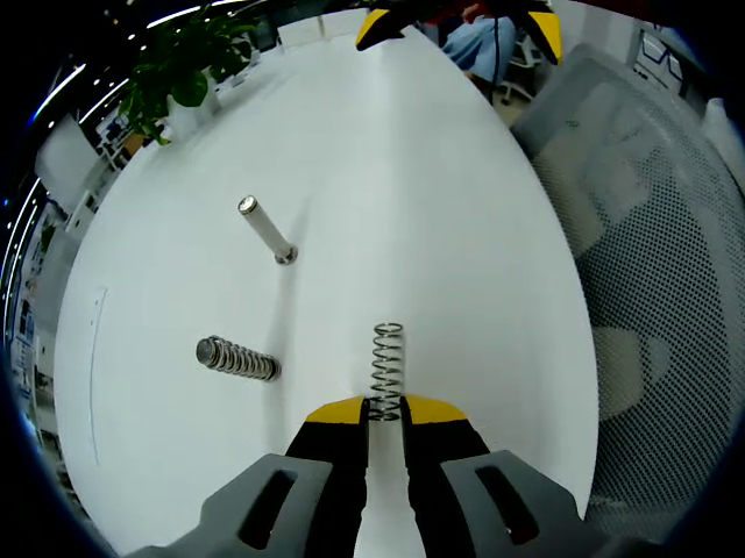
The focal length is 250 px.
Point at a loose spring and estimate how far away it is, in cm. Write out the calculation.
Location: (387, 360)
Endpoints: (373, 371), (403, 373)
Size in the image = sqrt((403 - 373)**2 + (373 - 371)**2) = 30 px
Physical size ~ 1.7 cm
Distance from the camera = focal length * physical size / size in the image = 250 * 1.7 / 30 = 14.2 cm
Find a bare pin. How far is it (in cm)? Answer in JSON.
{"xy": [268, 230], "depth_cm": 13.6}
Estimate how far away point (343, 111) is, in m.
0.257
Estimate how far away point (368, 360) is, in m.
0.133
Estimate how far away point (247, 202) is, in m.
0.116
